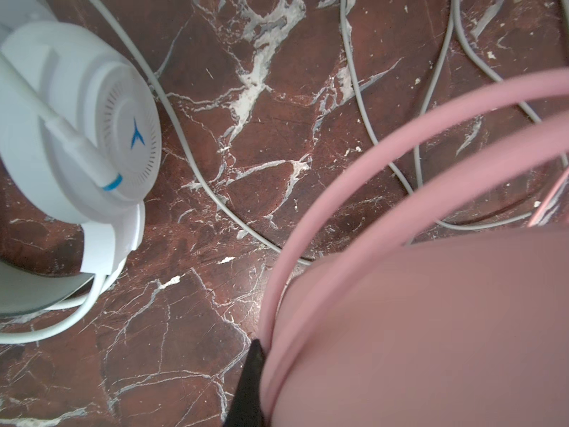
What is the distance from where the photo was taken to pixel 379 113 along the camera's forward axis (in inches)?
8.17

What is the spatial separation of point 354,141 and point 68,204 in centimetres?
19.9

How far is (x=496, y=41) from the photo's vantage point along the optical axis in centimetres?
21.0

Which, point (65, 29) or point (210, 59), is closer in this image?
point (65, 29)

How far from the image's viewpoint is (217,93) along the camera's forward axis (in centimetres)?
18.6

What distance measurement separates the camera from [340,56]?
7.65 inches

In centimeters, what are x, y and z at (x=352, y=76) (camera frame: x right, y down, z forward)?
(5.4, -10.2, 19.5)

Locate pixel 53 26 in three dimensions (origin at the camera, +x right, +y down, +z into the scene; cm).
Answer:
(-10.5, -7.9, 10.2)

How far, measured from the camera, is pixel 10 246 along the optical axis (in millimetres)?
185

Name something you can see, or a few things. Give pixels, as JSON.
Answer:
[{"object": "white headset", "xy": [76, 129]}]

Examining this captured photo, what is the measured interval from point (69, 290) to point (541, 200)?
1.349 feet

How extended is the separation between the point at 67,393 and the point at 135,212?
0.20 meters

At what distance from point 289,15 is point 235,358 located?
28.5 centimetres

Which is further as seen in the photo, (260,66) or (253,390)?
(260,66)

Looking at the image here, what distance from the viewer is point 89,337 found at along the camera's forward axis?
20.9 centimetres

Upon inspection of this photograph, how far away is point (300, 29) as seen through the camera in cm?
18.7

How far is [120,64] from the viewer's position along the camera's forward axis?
0.12m

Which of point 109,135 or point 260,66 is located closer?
point 109,135
